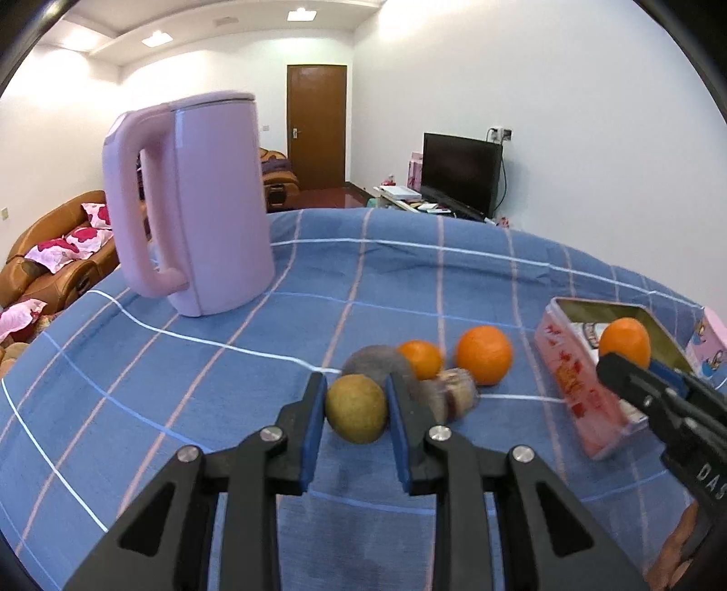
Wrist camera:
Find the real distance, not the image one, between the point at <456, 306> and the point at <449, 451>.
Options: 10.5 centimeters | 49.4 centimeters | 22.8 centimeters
22.8 centimeters
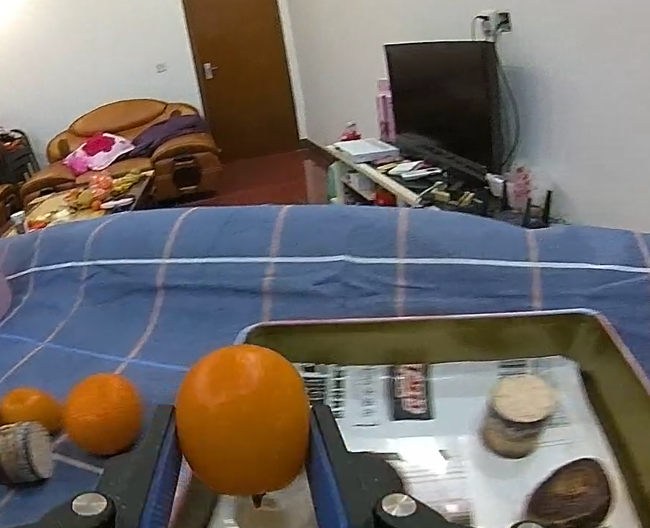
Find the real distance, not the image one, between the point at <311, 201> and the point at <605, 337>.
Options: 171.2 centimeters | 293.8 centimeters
293.8 centimeters
